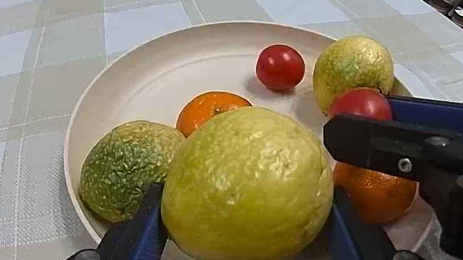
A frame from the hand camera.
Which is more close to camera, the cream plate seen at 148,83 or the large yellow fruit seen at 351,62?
large yellow fruit
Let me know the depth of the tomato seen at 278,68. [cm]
25.5
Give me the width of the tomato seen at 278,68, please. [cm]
3.6
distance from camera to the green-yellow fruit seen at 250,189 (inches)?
4.1
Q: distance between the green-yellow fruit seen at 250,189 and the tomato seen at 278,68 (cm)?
16.0
